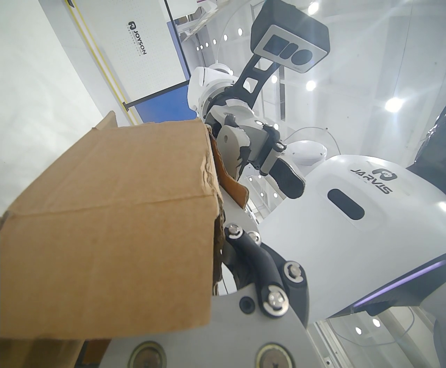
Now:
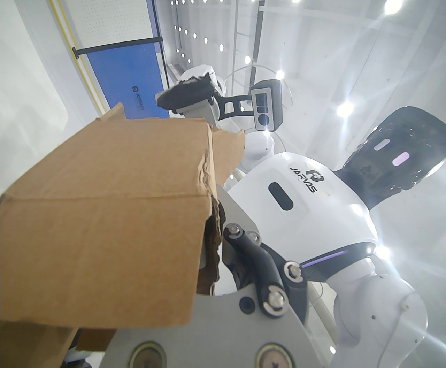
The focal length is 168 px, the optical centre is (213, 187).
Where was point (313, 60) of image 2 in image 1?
[344, 62]
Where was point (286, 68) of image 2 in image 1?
[316, 76]
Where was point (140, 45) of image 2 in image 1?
[176, 90]
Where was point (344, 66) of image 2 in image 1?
[381, 60]
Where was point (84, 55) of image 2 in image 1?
[132, 107]
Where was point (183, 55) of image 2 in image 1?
hidden
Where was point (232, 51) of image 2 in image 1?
hidden
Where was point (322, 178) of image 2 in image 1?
[394, 176]
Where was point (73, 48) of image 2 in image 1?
[123, 103]
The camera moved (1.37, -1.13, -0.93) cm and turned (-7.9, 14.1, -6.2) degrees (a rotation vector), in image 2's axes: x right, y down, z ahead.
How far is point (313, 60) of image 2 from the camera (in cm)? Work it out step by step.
Same point in image 1: (344, 62)
Lens distortion: too large to triangulate
Estimated depth ≈ 350.7 cm
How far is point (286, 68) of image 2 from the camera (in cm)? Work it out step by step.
Same point in image 1: (316, 76)
Lens distortion: too large to triangulate
Estimated depth ≈ 408.3 cm
